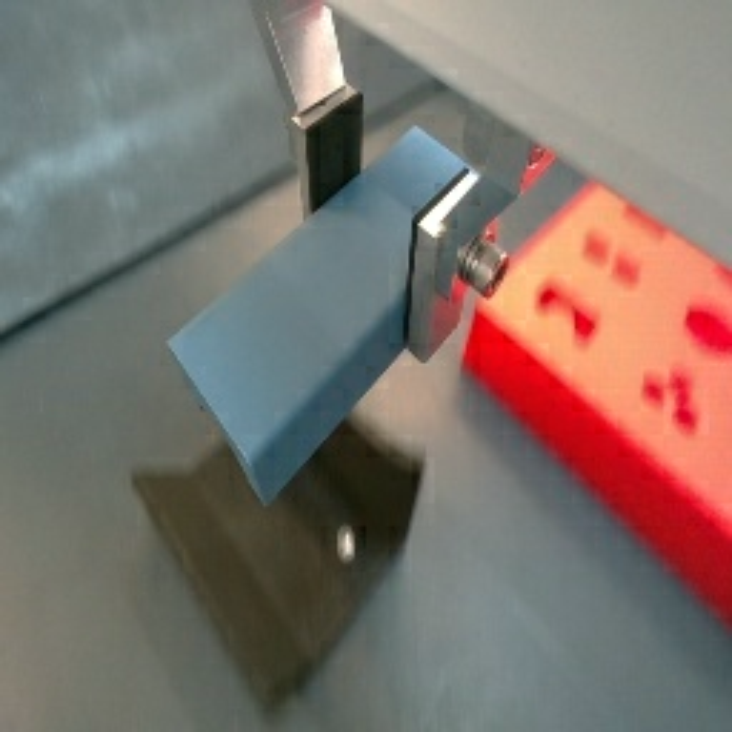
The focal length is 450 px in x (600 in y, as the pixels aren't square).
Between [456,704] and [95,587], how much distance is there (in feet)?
0.67

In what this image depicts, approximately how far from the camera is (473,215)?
121 millimetres

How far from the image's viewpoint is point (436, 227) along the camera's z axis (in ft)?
0.39

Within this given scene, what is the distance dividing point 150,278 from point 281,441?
30.6 cm

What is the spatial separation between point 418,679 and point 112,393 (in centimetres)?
24.8

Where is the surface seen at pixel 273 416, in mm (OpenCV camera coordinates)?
(-22, 10, 119)

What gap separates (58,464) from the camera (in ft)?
0.94

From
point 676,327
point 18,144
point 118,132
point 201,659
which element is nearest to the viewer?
point 201,659

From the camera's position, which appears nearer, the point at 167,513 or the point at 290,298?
the point at 290,298

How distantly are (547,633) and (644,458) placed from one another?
95 millimetres

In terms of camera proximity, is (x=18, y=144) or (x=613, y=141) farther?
(x=18, y=144)

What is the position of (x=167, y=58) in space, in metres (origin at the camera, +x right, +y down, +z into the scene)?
(-0.172, -0.209, 0.400)

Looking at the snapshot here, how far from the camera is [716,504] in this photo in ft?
0.79

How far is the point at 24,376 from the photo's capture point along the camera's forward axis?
319 millimetres

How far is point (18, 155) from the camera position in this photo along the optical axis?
33.9cm

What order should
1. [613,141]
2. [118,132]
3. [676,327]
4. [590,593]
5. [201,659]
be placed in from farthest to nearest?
1. [118,132]
2. [676,327]
3. [590,593]
4. [201,659]
5. [613,141]

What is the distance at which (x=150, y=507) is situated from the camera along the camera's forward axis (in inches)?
9.32

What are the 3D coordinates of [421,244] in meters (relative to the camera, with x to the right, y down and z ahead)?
(0.017, -0.025, 0.121)

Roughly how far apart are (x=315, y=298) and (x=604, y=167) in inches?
3.38

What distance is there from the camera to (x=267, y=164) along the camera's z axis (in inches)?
17.53

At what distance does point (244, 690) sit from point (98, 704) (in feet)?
0.24

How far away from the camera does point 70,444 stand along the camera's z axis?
294 millimetres
